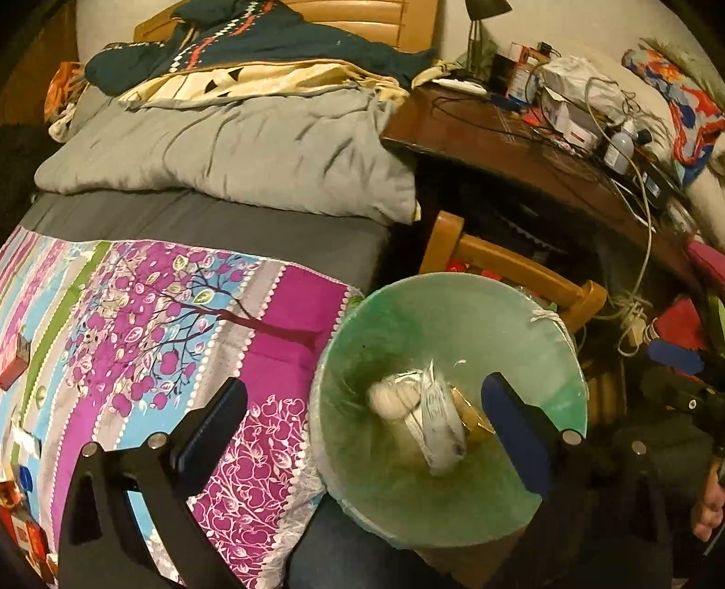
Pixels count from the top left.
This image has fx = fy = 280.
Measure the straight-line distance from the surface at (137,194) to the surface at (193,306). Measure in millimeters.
Just about 396 millimeters.
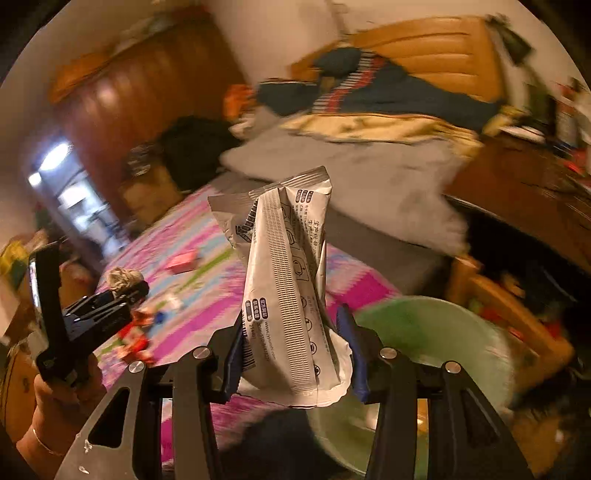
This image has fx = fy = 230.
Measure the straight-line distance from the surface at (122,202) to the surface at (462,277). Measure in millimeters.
Just about 2549 millimeters.
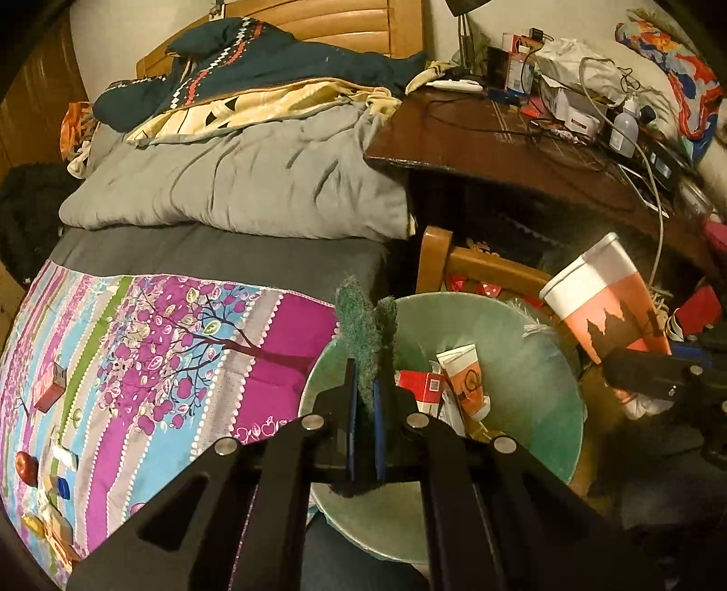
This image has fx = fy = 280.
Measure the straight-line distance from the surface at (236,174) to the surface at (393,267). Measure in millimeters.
Just about 294 millimeters.
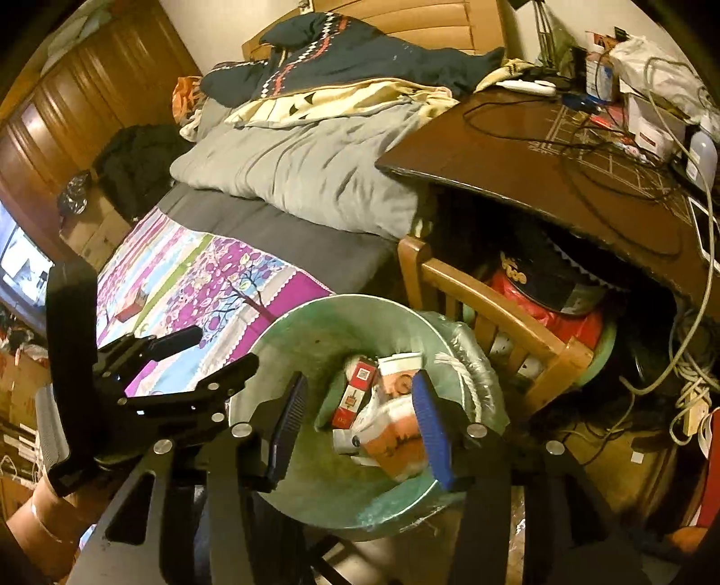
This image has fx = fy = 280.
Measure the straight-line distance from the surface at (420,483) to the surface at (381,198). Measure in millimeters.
Just about 360 millimeters.
